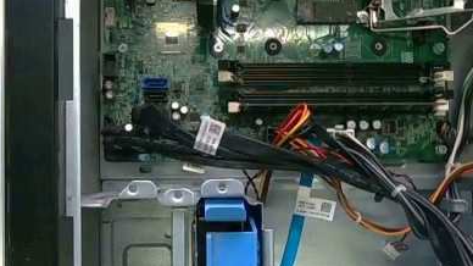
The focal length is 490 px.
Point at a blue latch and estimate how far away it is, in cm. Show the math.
Pixel: (232, 250)
Endpoints: (206, 248), (257, 248)
Size in pixels = 257 - 206 = 51 px
Actual size ≈ 2.1 cm
Depth = focal length × actual size / size in pixels = 490 × 2.1 / 51 = 20.2 cm
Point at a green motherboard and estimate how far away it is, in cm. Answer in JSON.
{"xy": [256, 37], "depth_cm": 34.0}
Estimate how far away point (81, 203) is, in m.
0.19
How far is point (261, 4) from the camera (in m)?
0.34
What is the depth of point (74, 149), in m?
0.19
